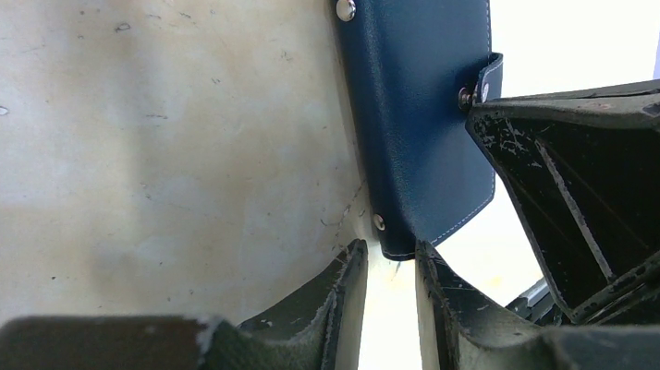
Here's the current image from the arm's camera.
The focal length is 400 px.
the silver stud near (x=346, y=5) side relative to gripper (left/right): left
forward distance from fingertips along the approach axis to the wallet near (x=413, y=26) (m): 0.048
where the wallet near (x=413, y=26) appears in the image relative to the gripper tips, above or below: above
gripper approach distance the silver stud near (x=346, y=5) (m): 0.039
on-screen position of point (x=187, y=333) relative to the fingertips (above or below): below
